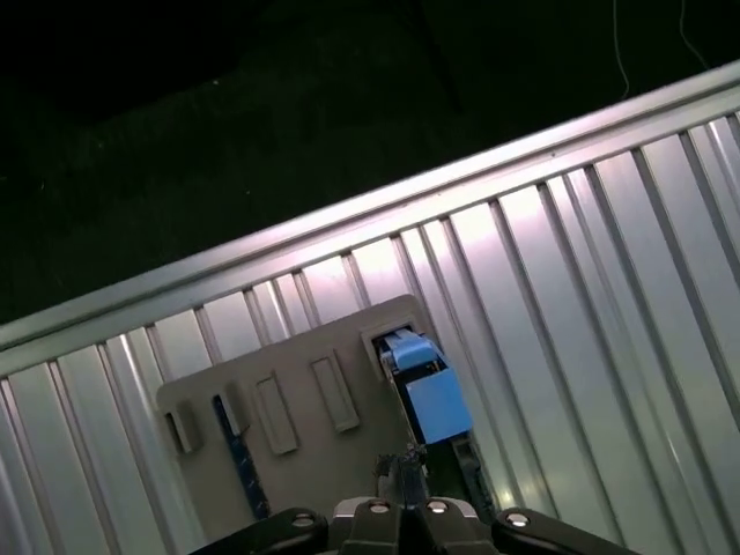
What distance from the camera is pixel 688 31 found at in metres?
1.183

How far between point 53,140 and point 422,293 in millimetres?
1224

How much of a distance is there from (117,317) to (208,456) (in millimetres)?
125

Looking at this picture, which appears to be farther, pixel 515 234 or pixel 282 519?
pixel 515 234

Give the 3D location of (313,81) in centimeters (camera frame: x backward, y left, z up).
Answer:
(-116.8, 14.4, 51.6)

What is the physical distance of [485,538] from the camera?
0.100 m

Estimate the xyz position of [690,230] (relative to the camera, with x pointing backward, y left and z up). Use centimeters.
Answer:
(-34.8, -24.7, 4.0)

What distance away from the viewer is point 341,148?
1158mm

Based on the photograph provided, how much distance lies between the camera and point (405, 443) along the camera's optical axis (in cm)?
33.4

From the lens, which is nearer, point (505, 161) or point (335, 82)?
point (505, 161)

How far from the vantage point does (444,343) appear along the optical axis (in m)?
0.345

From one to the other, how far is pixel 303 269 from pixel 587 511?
0.281 meters

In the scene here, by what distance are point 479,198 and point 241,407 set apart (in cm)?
23.6

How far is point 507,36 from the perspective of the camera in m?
1.178

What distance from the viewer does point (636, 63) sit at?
1178mm

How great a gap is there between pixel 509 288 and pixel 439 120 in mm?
919

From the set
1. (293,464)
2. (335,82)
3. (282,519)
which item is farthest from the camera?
(335,82)

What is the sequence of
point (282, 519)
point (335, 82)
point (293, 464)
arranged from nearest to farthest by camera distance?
point (282, 519)
point (293, 464)
point (335, 82)

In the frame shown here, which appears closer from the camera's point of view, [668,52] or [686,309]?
[686,309]

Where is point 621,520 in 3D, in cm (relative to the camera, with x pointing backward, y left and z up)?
(-34.0, -18.9, -17.9)

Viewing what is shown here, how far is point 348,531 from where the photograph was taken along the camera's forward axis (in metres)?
0.105

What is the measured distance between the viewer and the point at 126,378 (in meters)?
0.341

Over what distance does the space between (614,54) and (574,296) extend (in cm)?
113.4
